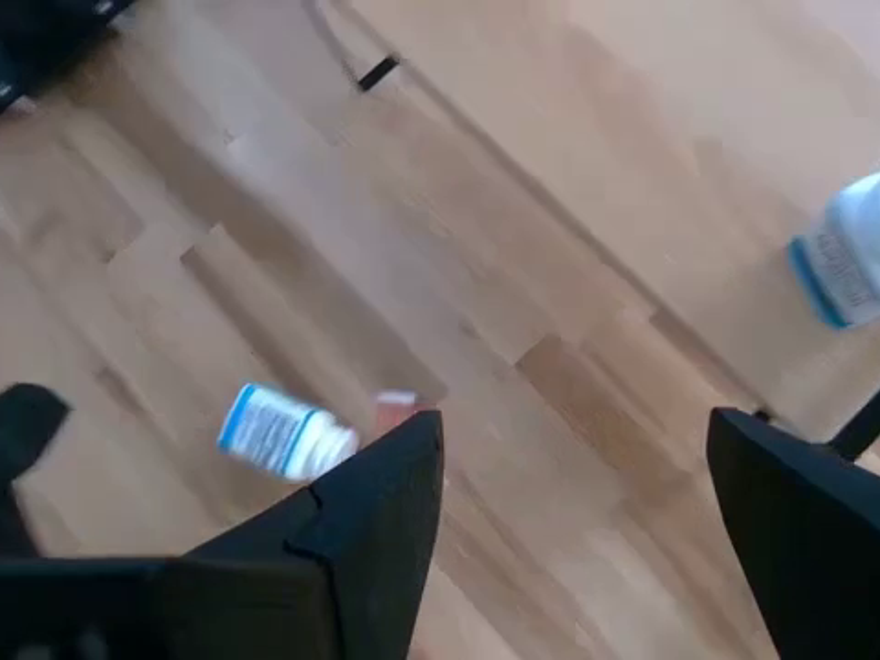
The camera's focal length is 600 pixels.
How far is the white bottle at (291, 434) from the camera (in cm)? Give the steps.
Actual size ~ 4.8 cm
Endpoints: (275, 472), (305, 403)
Size in the image = sqrt((305 - 275)**2 + (472 - 403)**2) = 75 px
Distance = focal length * actual size / size in the image = 600 * 4.8 / 75 = 38.4 cm
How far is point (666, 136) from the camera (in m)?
0.298
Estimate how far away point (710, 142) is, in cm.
29.6
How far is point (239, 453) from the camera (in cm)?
39.4
